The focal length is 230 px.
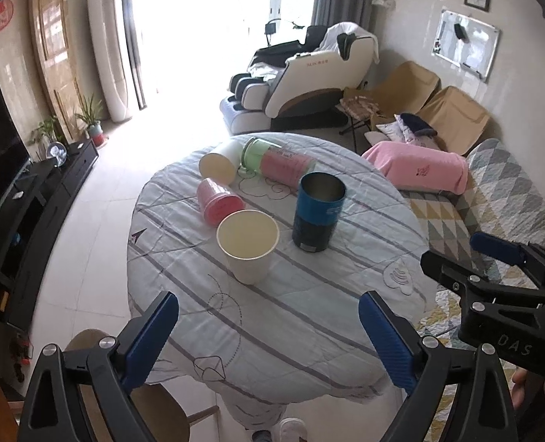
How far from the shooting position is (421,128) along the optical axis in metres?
1.155

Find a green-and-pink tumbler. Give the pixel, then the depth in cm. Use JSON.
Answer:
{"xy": [278, 163], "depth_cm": 41.3}

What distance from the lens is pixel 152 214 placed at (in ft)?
1.252

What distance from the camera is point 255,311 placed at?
293 millimetres

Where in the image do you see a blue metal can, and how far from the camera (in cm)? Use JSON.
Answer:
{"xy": [320, 211], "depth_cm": 29.3}

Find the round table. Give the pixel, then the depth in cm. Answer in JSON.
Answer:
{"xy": [310, 338], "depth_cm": 27.2}

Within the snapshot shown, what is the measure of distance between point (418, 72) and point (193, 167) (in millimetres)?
1967

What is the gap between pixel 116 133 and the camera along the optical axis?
1.875 m

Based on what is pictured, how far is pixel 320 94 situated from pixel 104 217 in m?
1.849

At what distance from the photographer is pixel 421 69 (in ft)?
4.307

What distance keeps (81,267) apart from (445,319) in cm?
175.3

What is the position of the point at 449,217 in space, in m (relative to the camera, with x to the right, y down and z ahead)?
(0.880, -0.026, 0.925)

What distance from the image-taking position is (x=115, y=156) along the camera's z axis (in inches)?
64.03

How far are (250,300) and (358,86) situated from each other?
2233 mm

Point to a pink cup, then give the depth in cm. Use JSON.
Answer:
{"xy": [219, 201], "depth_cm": 34.0}

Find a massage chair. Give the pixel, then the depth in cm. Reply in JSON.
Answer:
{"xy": [299, 80], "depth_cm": 151.2}

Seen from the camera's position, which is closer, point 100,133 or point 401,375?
point 401,375

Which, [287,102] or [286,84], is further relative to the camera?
[287,102]

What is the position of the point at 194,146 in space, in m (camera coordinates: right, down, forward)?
(-0.614, -0.596, 1.727)

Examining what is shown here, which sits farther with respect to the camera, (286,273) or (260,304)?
(286,273)

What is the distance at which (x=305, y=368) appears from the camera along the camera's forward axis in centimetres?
24.7

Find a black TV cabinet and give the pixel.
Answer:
[44, 194]

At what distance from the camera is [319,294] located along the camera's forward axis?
31.5cm
